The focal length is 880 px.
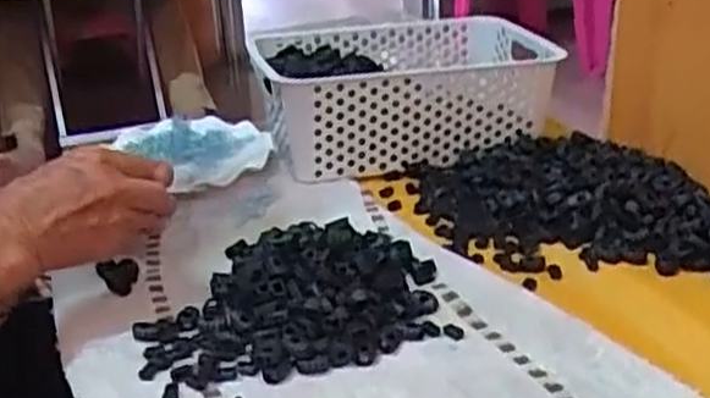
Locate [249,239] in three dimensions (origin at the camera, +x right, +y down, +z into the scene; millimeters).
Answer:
(-91, 36, 763)

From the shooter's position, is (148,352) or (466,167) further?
(466,167)

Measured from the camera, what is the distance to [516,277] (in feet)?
2.282

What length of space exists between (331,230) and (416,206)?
0.139m

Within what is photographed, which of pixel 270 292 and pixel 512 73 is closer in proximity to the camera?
pixel 270 292

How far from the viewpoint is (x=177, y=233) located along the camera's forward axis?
766mm

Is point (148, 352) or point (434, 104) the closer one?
point (148, 352)

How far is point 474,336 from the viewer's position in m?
0.628

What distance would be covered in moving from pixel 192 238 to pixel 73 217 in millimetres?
193

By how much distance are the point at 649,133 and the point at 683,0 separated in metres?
0.143

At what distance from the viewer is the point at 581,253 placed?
730 millimetres

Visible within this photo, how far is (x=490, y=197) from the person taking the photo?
2.659ft

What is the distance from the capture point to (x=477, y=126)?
0.884m

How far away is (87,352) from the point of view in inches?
24.56

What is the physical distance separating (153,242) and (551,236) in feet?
1.097

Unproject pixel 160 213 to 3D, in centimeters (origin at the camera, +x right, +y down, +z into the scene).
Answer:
(-15.2, 1.1, 68.9)

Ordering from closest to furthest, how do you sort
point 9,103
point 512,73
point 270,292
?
point 270,292
point 512,73
point 9,103

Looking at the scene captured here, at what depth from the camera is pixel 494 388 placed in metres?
0.568

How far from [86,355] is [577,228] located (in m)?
0.414

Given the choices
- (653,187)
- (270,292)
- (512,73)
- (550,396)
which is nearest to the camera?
(550,396)

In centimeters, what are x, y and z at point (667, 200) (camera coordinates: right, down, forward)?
(26.7, 0.2, 75.5)

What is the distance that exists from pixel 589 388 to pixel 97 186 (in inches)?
13.86

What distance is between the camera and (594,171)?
0.793 metres
